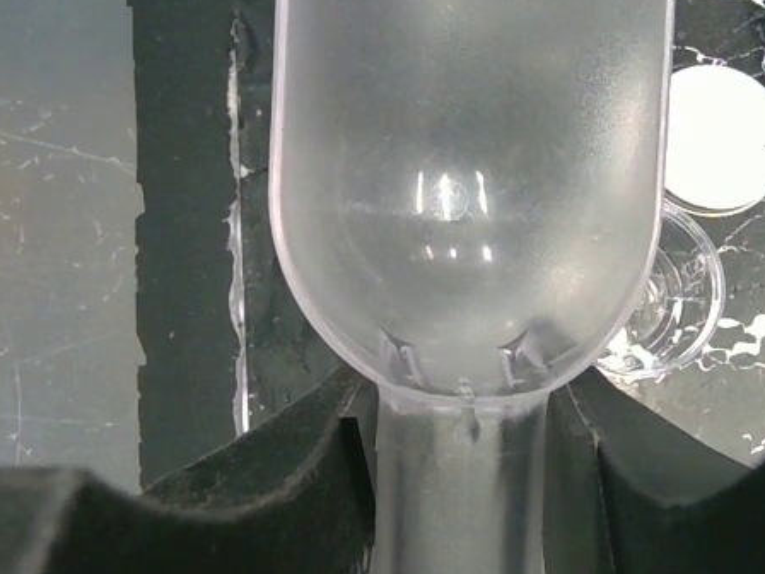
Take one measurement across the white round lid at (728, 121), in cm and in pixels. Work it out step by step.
True size ~ 8.2 cm
Opposite edges: (723, 214), (731, 69)
Size in the image = sqrt((731 - 723)**2 + (214 - 69)**2) = 145 px
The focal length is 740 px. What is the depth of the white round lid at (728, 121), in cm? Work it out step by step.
Distance from the camera = focal length * true size / size in the image = 740 * 8.2 / 145 = 41.8 cm
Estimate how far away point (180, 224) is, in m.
0.399
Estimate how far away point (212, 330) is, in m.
0.389
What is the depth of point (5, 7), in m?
0.422
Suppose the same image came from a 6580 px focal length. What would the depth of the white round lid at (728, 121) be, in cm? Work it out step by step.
Distance from the camera = focal length * true size / size in the image = 6580 * 8.2 / 145 = 372.1 cm
